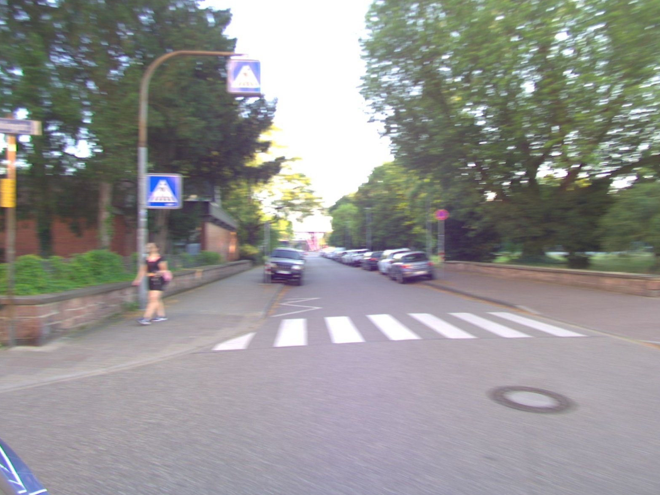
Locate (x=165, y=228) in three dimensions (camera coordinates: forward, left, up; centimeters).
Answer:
(1844, 714, 80)

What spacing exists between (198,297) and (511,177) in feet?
59.9

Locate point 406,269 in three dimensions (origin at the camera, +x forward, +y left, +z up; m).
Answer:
(19.90, -3.62, -1.02)

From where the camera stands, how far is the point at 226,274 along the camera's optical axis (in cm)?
2242

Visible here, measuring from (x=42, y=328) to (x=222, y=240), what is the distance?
964 inches

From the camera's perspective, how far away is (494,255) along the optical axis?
30021 mm

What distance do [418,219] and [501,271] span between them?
781 inches

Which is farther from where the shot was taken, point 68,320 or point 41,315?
point 68,320

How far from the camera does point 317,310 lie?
11375 mm

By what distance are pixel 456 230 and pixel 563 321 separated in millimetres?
21105

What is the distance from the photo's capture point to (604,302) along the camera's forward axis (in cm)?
1047

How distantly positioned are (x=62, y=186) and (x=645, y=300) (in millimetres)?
16848

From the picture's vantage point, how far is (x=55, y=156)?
1317 cm

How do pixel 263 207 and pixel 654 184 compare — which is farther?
pixel 263 207

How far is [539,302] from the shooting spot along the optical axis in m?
11.2

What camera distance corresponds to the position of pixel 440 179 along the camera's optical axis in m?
22.6

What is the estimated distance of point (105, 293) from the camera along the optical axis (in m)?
8.78

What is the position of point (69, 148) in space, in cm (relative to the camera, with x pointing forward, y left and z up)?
(1309, 802, 295)

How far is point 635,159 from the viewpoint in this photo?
57.3 ft

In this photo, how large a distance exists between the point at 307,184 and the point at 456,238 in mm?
17502

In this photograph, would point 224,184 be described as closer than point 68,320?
No

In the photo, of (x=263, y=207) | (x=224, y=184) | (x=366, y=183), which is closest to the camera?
(x=224, y=184)

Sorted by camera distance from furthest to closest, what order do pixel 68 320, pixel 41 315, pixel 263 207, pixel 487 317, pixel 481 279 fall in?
pixel 263 207 → pixel 481 279 → pixel 487 317 → pixel 68 320 → pixel 41 315
